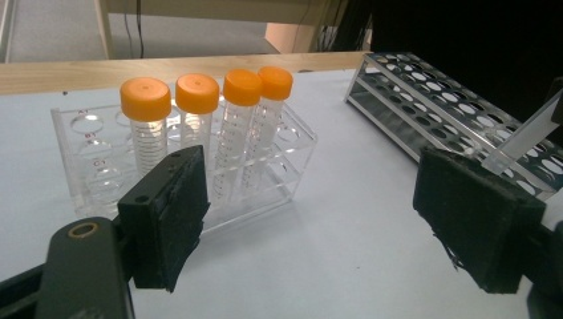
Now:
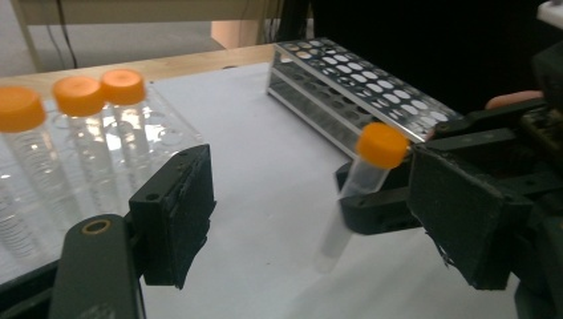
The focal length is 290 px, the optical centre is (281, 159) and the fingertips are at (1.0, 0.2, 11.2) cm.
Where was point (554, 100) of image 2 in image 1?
out of view
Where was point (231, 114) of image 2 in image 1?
[313, 118]
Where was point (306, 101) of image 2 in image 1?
[387, 113]
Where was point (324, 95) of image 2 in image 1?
[409, 109]
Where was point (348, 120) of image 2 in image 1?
[434, 137]
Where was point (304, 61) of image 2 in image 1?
[395, 74]
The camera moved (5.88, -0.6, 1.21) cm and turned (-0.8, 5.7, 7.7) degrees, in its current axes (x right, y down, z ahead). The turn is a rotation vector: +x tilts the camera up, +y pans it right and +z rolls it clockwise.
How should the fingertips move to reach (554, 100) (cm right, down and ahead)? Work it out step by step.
In image 1: out of view, so can't triangulate
Depth ≈ 12.6 cm
Right of the camera = (x - centre x) · depth / focal length = (554 - 281) · 12.6 / 290 = 11.9 cm
Down from the camera = (y - centre y) · depth / focal length = (100 - 159) · 12.6 / 290 = -2.6 cm
Offset = (right, down, depth) - fingertips = (11.9, -2.6, 12.6) - (1.0, 0.2, 11.2) = (10.9, -2.8, 1.4) cm
Is that point where the fingertips would close? no
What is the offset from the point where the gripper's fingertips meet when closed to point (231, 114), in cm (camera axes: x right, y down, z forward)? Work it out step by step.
In image 1: (313, 118)
Lens distortion: small
With the camera's turn undone = (313, 118) rotated by (0.8, -5.7, -7.7) degrees = (278, 112)
Disparity in x = 278 - 231 = 47 px
Pixels from centre = 278 - 281 = -3 px
Depth = (focal length · move right - pixels from centre · move ahead) / disparity = (290 · 5.88 - (-3) · 1.21) / 47 = (1705.2 - (-3.63)) / 47 = 1708.83 / 47 = 36.4 cm
Right of the camera = (x - centre x) · depth / focal length = (231 - 281) · 36.4 / 290 = -6.3 cm
Down from the camera = (y - centre y) · depth / focal length = (114 - 159) · 36.4 / 290 = -5.6 cm
Offset = (right, down, depth) - fingertips = (-6.3, -5.6, 36.4) - (1.0, 0.2, 11.2) = (-7.3, -5.8, 25.2) cm
Is that point where the fingertips would close? no
